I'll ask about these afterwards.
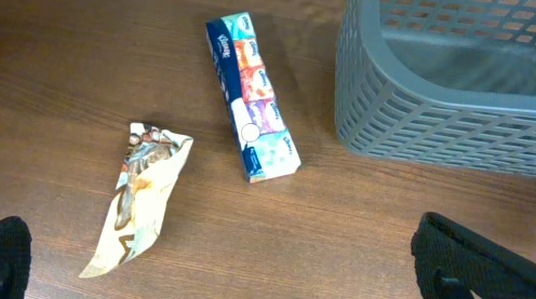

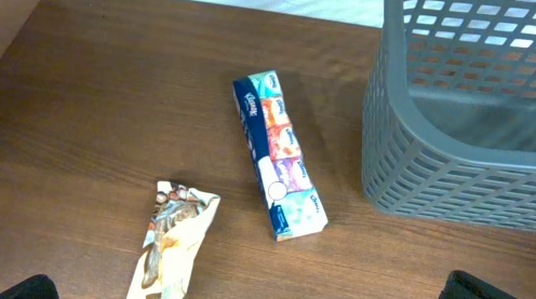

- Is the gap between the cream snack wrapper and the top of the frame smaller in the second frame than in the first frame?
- no
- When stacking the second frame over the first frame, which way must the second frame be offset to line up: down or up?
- up
